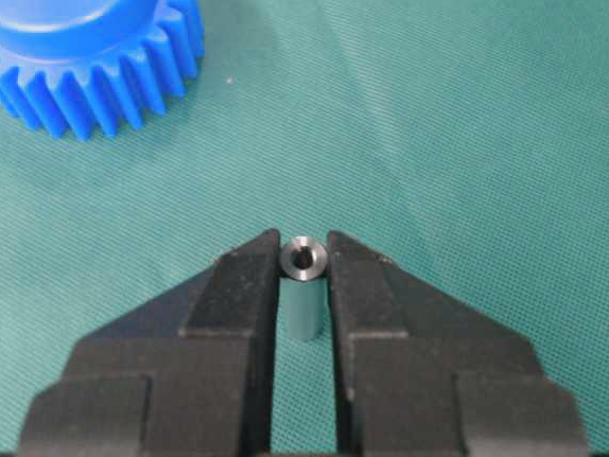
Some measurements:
more distant: the spot at pixel (454, 40) or the spot at pixel (96, 51) ... the spot at pixel (454, 40)
closest to lens, the spot at pixel (605, 27) or the spot at pixel (76, 248) ... the spot at pixel (76, 248)
range to the spot at pixel (305, 45) ... 0.251 m
depth reading for the spot at pixel (66, 179) ... 0.228 m
distance from camera to the spot at pixel (10, 382) ... 0.199 m
